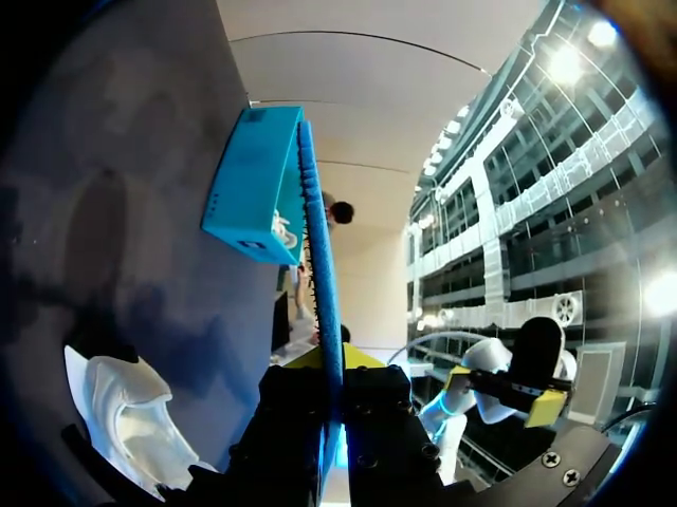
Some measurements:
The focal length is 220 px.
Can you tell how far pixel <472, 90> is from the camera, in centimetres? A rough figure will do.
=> approximately 107 cm
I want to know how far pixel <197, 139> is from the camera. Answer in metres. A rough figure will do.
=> approximately 0.28 m
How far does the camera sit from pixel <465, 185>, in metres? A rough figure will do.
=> approximately 6.21 m
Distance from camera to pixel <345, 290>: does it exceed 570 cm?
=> no
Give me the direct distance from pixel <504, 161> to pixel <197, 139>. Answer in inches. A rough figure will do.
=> approximately 289 in
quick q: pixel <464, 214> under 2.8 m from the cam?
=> no
